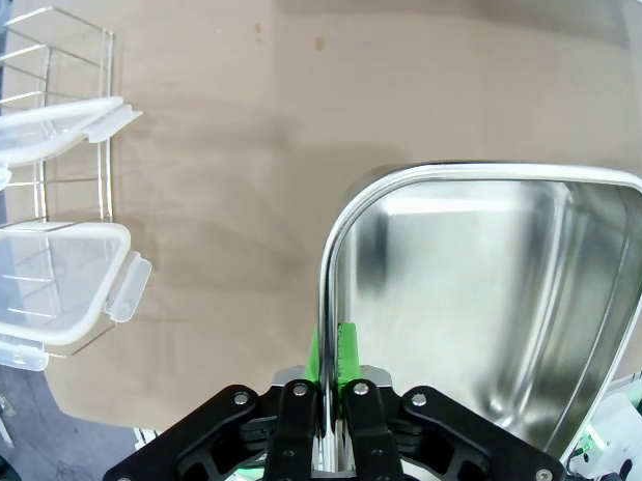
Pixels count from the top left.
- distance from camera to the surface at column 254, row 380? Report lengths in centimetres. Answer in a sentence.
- From the lens, the surface at column 254, row 380 is about 37.5 centimetres away.
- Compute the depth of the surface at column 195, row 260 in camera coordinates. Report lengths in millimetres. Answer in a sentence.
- In camera coordinates, the surface at column 195, row 260 has a depth of 348 millimetres.
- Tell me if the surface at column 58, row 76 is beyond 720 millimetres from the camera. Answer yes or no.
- No.
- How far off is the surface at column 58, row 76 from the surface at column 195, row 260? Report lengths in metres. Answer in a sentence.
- A straight line from the surface at column 195, row 260 to the surface at column 58, row 76 would be 0.257 metres long.
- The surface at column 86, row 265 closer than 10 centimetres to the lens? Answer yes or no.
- No.
